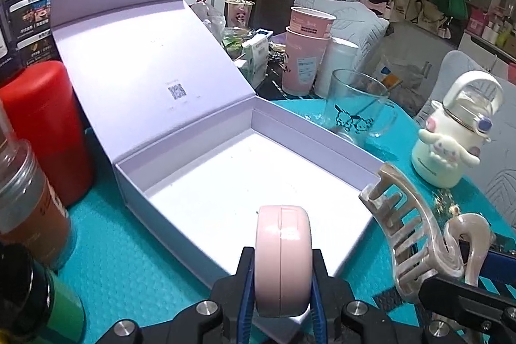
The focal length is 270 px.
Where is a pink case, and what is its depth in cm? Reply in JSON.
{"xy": [283, 240], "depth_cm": 9.6}
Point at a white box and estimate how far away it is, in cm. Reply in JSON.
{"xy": [199, 151], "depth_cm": 33.8}
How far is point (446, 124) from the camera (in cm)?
33.1
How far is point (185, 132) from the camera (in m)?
0.299
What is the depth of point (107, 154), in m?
0.232
